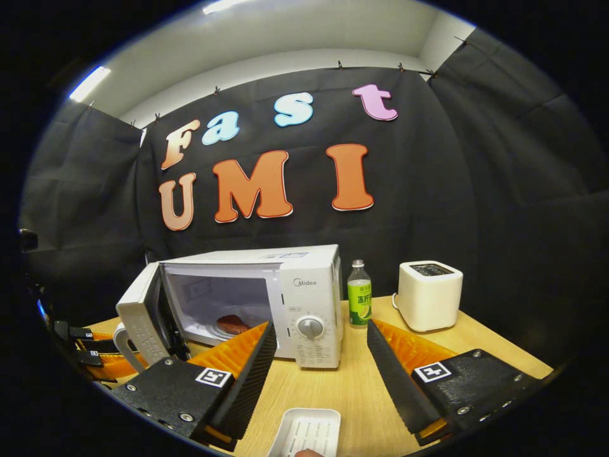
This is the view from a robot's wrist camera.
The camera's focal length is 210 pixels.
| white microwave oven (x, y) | x=302, y=298 |
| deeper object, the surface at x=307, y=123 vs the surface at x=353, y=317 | The surface at x=307, y=123 |
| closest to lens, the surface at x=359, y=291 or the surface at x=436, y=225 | The surface at x=359, y=291 |
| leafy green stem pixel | Leafy green stem not visible |
